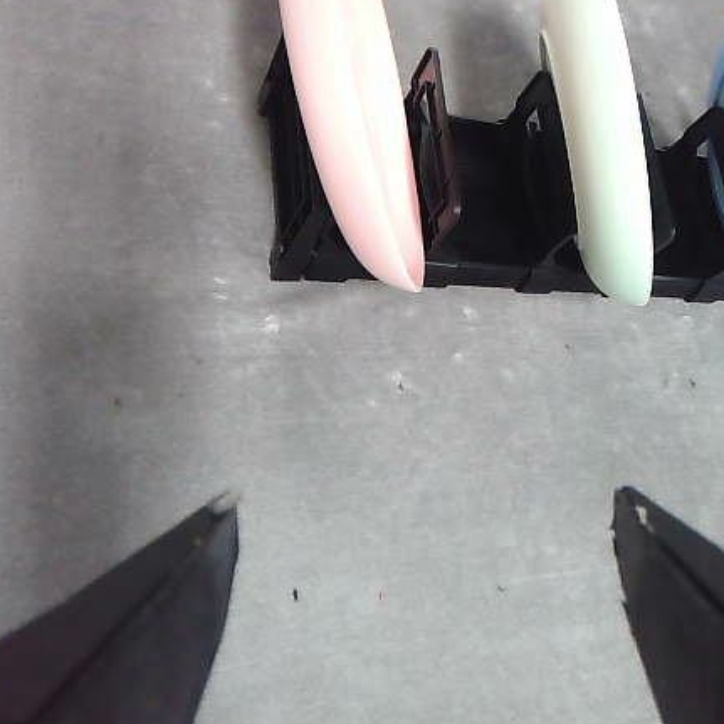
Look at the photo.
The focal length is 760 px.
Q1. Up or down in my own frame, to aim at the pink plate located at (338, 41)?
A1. up

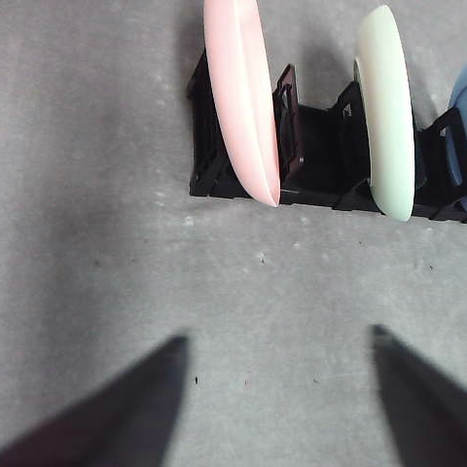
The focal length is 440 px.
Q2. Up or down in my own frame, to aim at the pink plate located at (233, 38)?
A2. up

